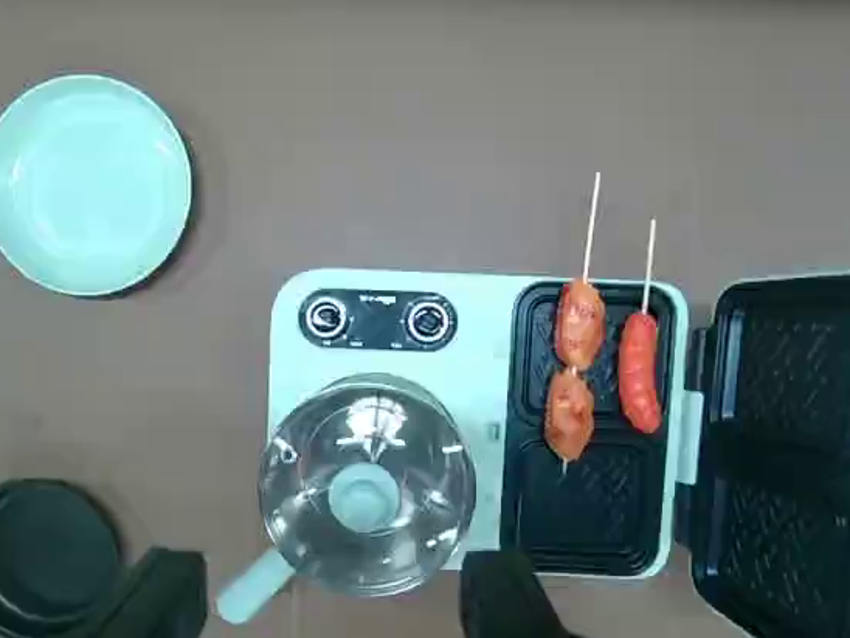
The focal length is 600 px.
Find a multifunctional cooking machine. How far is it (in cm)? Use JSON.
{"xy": [386, 325], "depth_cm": 50.9}
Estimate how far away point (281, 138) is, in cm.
55.6
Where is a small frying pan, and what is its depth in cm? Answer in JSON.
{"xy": [34, 556], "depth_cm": 58.7}
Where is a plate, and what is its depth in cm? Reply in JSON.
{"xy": [87, 182], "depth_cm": 55.8}
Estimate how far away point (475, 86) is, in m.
0.546
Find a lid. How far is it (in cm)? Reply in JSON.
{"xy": [790, 458], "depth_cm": 40.4}
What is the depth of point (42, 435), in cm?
58.2
